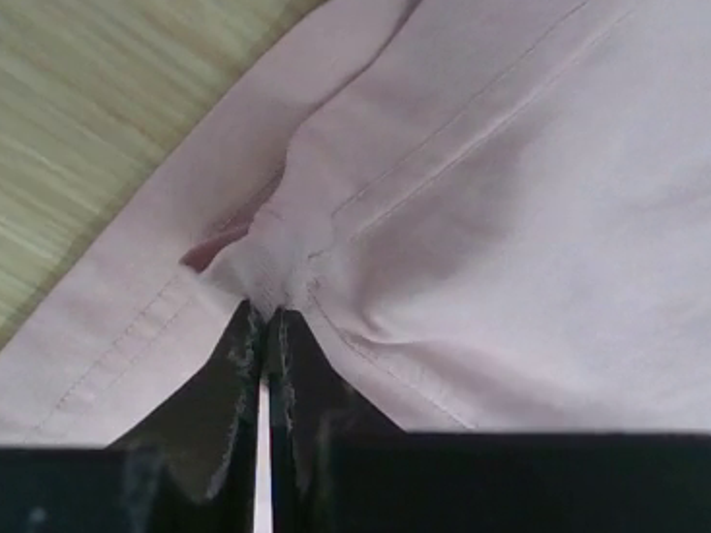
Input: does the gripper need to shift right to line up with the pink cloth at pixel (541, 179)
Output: yes
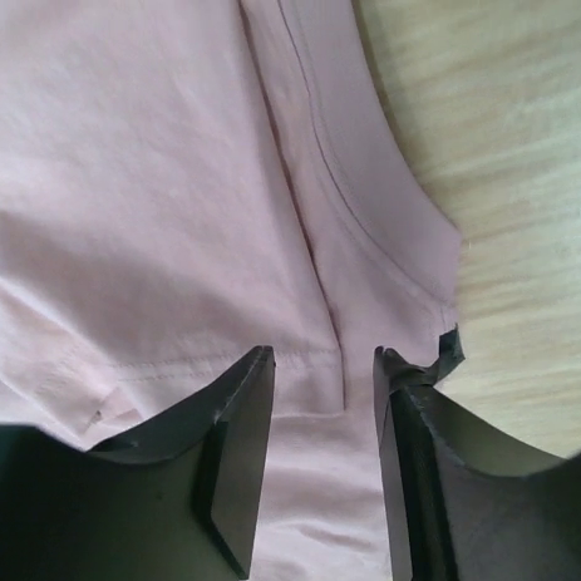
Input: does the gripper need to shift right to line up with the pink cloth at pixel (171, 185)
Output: no
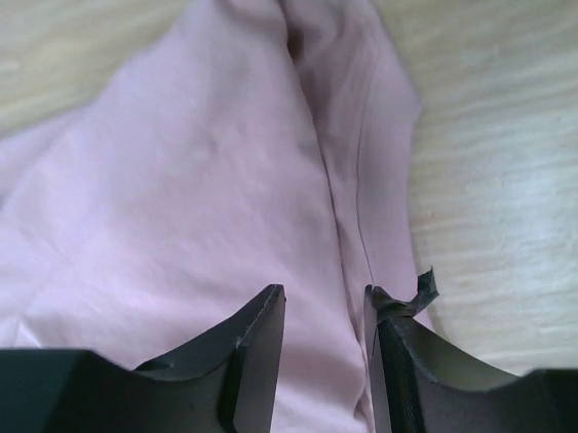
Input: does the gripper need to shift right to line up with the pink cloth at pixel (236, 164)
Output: no
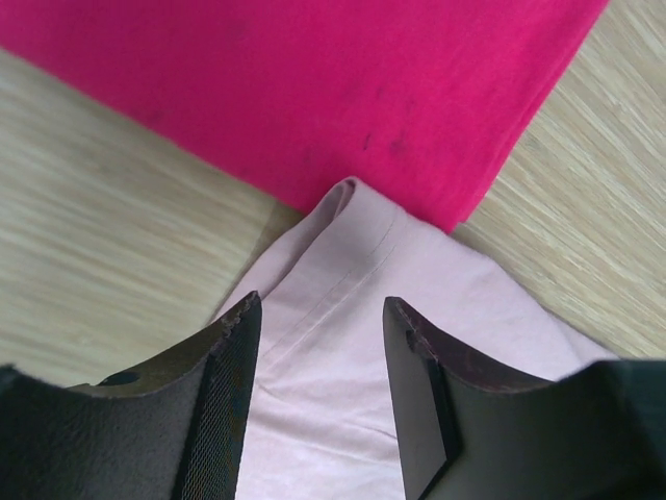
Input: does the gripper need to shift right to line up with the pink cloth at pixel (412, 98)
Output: yes
